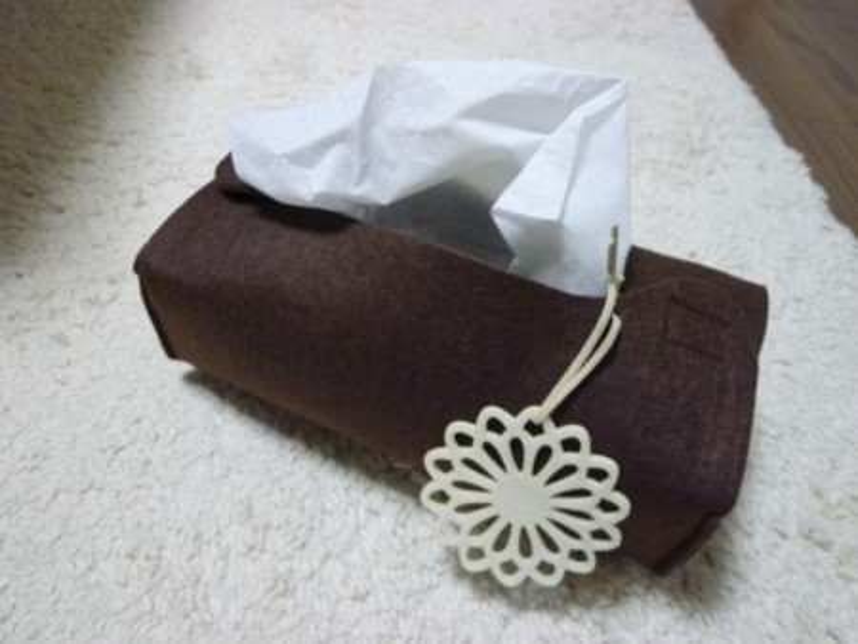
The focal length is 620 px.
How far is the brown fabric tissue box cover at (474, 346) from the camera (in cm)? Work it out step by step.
Edge pixels: (158, 227), (743, 476)
Actual size ≈ 30.3 cm
Size in the image = √((743 − 158)² + (476 − 227)²) = 636 px
Depth = focal length × actual size ÷ size in the image = 620 × 30.3 ÷ 636 = 29.5 cm
